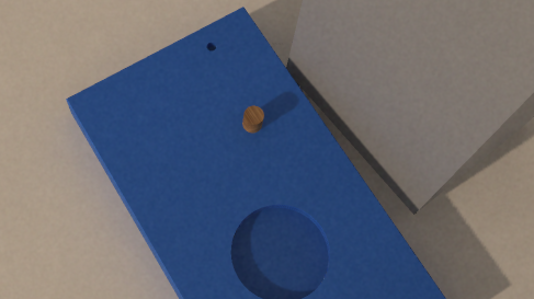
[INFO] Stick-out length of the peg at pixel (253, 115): 1 cm
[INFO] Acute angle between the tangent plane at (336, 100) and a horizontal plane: 90°
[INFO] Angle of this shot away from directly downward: 20°
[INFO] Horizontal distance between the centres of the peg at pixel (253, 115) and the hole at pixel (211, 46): 4 cm
